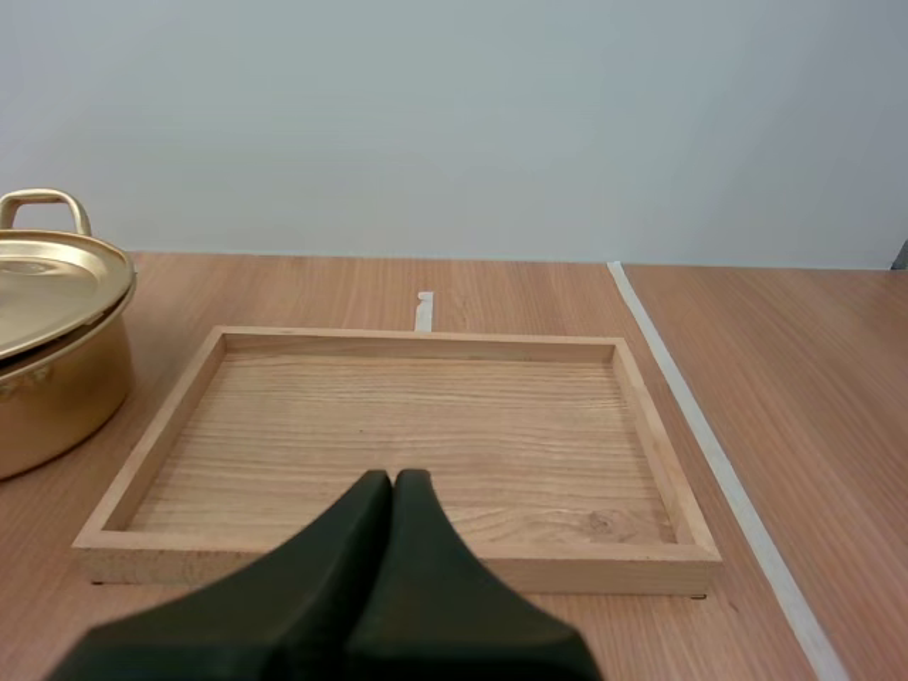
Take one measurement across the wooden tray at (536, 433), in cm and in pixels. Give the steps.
Actual size ≈ 25.7 cm
Edges: (133, 453), (679, 466)
Size in the image = sqrt((679 - 133)^2 + (466 - 453)^2) = 546 px
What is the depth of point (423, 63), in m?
0.389
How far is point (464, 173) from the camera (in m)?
0.436
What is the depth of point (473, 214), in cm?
45.6
